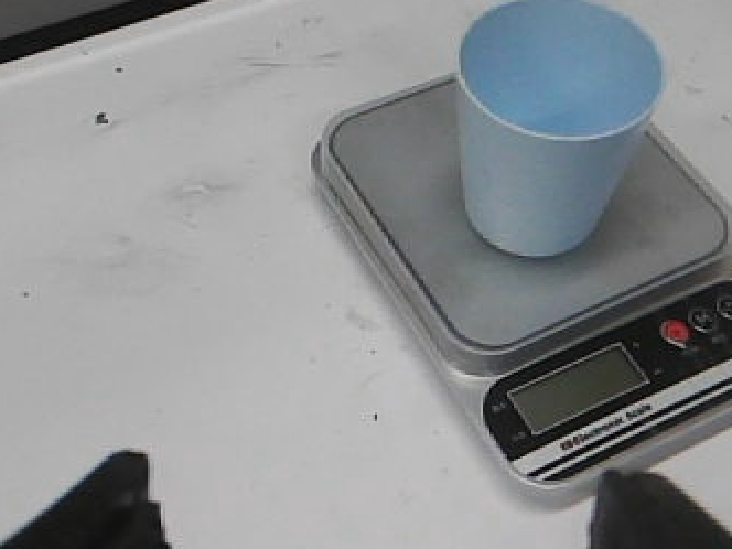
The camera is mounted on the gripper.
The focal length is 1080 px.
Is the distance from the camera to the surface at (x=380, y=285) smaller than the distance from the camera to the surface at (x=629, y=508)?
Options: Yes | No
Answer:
No
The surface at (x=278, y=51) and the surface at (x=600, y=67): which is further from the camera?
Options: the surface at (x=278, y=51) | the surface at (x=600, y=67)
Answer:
the surface at (x=278, y=51)
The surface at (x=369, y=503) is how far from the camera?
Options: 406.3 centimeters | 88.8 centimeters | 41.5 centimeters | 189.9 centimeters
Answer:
41.5 centimeters
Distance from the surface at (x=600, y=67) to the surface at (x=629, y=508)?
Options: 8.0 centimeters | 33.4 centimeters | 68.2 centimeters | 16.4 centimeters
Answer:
33.4 centimeters
